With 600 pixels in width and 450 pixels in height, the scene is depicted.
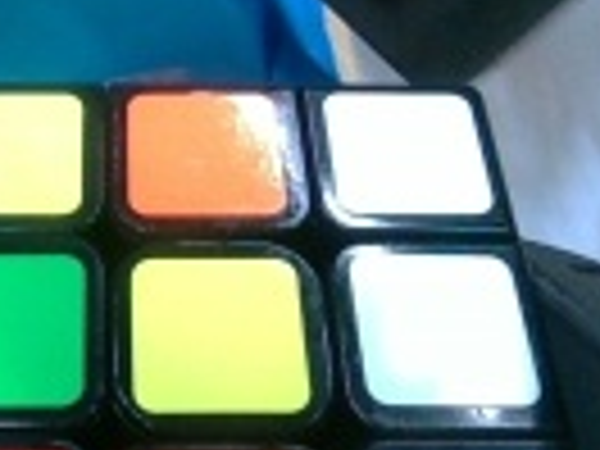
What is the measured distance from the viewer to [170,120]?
3.52 inches

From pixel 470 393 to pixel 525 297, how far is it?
0.035 feet

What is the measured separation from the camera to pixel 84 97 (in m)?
0.089

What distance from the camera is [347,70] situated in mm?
281

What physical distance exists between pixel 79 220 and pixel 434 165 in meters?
0.033

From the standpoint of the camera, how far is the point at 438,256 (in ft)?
0.281

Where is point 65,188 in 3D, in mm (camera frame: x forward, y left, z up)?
(83, 20, 3)

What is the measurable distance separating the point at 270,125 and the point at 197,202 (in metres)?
0.011

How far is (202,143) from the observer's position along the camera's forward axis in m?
0.088

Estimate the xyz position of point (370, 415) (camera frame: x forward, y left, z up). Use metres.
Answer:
(0.075, -0.005, -0.014)

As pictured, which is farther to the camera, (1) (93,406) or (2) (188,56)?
(2) (188,56)

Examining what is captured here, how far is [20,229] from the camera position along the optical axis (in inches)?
3.15

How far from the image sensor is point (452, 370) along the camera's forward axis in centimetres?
7.9

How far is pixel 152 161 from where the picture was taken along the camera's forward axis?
8.6 centimetres

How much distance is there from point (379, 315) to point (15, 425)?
0.098ft

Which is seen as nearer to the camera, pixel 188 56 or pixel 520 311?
pixel 520 311

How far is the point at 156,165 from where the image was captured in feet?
0.282

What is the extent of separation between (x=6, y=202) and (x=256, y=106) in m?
0.025

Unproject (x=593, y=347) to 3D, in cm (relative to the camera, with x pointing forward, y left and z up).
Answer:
(7.6, -2.0, -0.9)
